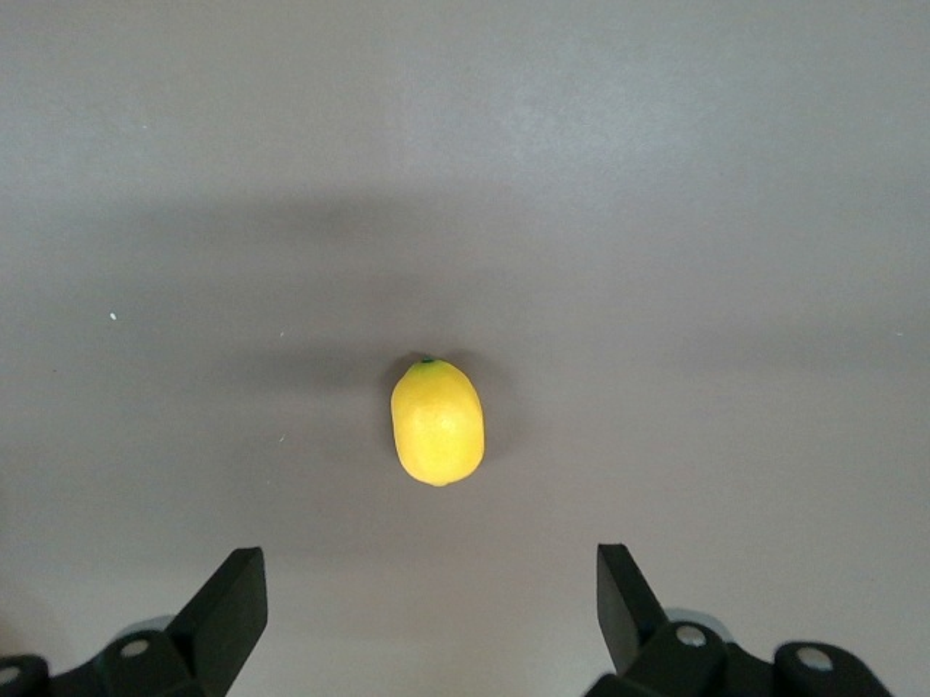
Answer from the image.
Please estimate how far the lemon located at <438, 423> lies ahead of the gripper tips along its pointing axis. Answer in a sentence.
Looking down the gripper's axis, the fingertips are behind the lemon located at <438, 423> by 198 millimetres.

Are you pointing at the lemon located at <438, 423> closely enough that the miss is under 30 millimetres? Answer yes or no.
Yes.

